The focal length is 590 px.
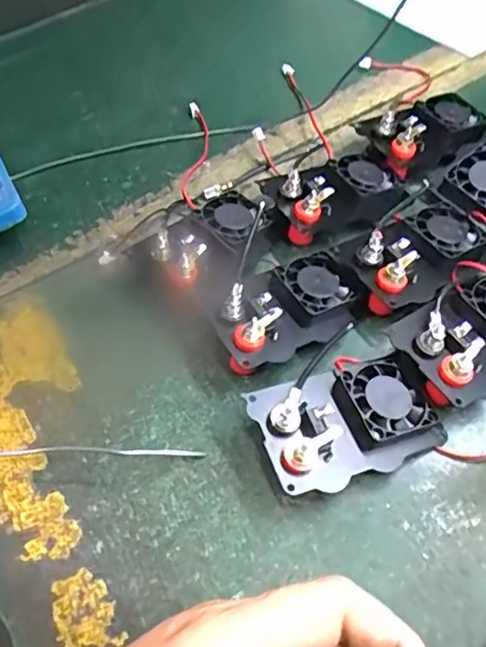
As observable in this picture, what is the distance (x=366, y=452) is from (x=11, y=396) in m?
0.19

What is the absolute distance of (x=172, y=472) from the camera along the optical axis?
0.973ft

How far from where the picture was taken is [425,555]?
0.27m

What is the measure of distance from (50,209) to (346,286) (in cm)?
20.9

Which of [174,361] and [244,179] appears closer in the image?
[174,361]

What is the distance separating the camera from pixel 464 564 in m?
0.27

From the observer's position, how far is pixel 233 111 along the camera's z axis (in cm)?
47.5

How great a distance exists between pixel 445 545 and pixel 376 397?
7.4cm

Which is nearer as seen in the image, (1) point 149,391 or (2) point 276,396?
(2) point 276,396

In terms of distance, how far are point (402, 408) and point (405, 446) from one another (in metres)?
0.02

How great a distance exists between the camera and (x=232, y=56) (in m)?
0.51

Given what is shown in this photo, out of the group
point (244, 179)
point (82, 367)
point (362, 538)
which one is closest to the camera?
point (362, 538)

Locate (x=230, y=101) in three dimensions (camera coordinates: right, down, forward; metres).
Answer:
(-0.010, -0.183, 0.480)

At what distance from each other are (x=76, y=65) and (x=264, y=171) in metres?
0.33

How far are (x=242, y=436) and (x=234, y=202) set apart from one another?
5.95 inches

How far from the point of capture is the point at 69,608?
266 mm

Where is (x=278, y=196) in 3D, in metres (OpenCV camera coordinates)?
(0.022, -0.080, 0.368)

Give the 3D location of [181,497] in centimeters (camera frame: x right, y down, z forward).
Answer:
(-3.0, 8.6, 29.0)

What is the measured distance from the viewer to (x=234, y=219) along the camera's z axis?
364mm

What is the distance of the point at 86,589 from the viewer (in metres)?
0.27

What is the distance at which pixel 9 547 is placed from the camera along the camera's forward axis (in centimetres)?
28.1

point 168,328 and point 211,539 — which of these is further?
point 168,328

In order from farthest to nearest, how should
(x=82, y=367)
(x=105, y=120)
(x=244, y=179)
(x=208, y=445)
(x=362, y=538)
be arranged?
(x=105, y=120)
(x=244, y=179)
(x=82, y=367)
(x=208, y=445)
(x=362, y=538)
